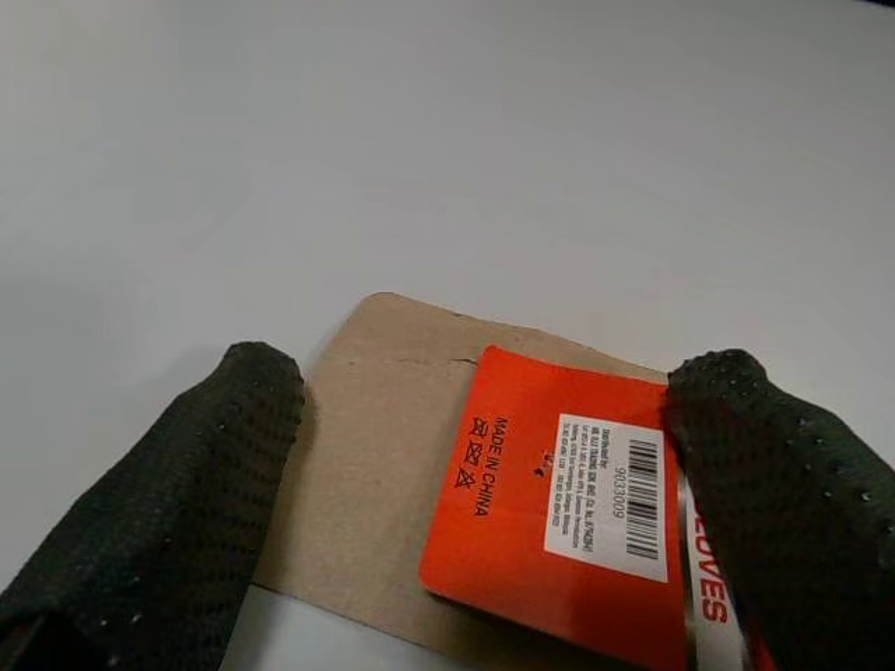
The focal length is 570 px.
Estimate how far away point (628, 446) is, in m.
0.107
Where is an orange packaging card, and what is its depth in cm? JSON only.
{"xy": [567, 534], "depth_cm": 9.3}
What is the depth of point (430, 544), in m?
0.093
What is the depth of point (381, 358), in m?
0.125
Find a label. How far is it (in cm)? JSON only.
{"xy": [607, 481], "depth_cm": 10.2}
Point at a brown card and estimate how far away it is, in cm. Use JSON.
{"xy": [389, 380], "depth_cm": 12.1}
